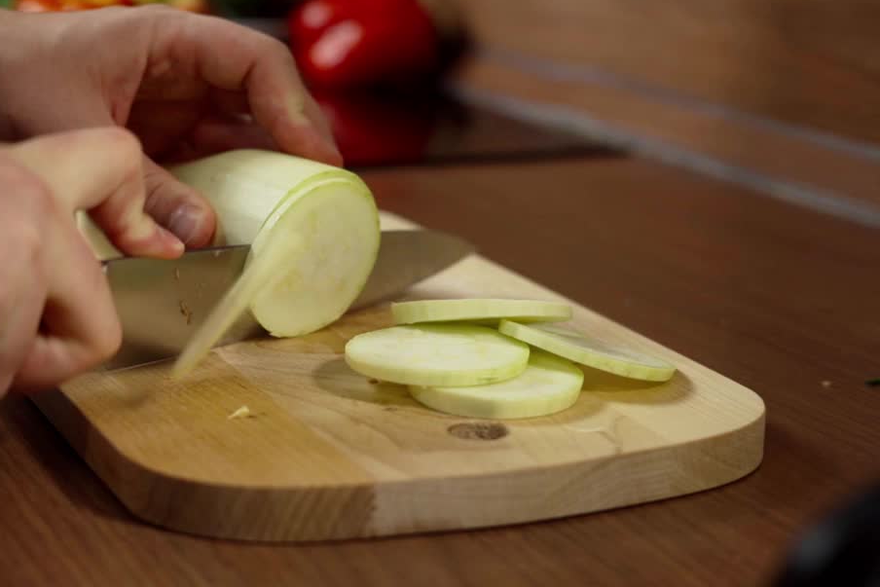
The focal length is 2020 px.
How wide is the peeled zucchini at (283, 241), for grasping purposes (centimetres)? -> About 6.9 centimeters.
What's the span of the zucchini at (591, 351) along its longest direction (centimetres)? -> About 6.5 centimeters.
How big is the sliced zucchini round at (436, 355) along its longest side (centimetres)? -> About 6.5 centimeters.
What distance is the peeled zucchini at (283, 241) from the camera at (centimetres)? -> About 78.1 centimeters.
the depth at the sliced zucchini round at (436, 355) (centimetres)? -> About 71.8 centimeters.
